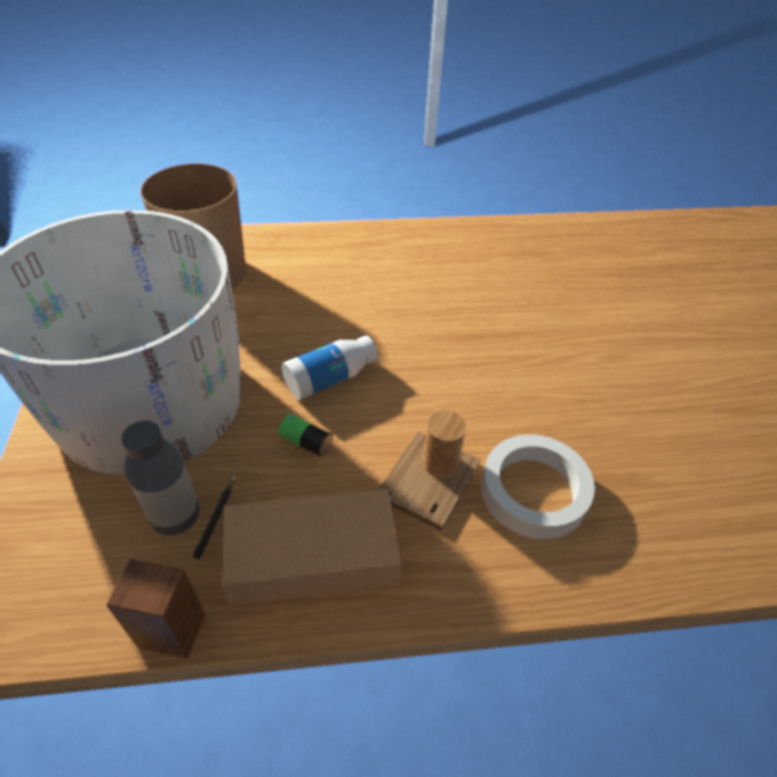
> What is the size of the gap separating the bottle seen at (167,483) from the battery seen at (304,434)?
Approximately 10 cm.
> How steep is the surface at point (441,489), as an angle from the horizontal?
Approximately 0°.
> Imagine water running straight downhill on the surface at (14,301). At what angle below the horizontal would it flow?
Approximately 88°.
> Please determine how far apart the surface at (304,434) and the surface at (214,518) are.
Approximately 12 cm.
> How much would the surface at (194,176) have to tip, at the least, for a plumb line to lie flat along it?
Approximately 2°.
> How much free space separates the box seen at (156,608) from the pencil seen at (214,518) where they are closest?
Approximately 5 cm.
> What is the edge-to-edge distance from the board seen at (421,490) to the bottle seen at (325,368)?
Approximately 10 cm.
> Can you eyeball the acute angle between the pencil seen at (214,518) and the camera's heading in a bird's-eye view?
Approximately 11°.
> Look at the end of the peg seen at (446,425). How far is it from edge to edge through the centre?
Approximately 4 cm.
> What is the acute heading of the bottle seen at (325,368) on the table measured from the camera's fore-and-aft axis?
Approximately 55°.
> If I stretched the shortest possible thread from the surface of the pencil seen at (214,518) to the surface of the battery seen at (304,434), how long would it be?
Approximately 6 cm.
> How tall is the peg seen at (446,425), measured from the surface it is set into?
Approximately 6 cm.
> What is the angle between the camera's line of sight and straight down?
Approximately 42°.
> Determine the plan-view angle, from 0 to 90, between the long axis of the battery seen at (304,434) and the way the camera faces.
Approximately 62°.
